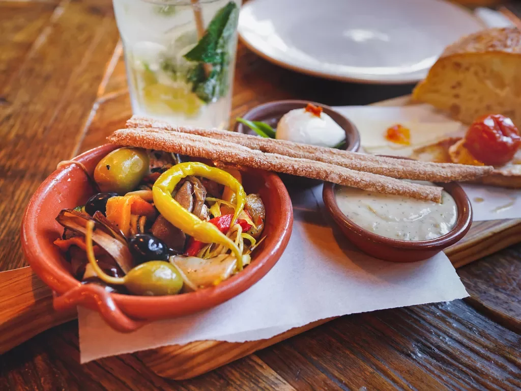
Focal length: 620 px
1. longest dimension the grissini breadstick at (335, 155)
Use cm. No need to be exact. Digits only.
23
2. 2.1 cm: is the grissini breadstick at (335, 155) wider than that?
no
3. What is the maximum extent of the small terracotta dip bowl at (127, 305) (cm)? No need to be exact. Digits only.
13
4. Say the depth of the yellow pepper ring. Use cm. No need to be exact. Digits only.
32
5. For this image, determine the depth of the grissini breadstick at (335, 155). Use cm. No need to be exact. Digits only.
39
